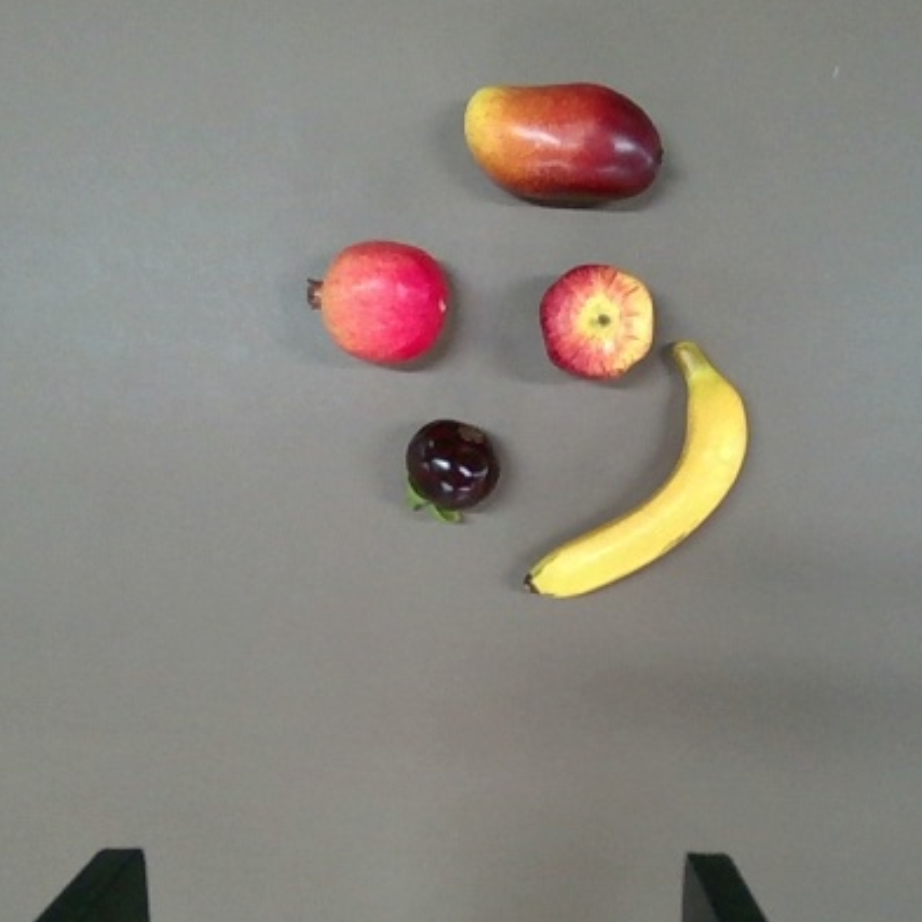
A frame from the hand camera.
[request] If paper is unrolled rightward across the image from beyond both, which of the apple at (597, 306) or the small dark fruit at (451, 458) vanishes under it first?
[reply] the small dark fruit
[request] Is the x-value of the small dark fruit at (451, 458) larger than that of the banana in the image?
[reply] no
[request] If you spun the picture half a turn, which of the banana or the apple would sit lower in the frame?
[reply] the apple
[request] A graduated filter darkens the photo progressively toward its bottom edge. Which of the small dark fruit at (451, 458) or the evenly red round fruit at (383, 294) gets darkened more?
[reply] the small dark fruit
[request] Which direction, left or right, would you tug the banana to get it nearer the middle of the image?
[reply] left
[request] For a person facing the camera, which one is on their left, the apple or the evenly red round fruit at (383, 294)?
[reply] the apple
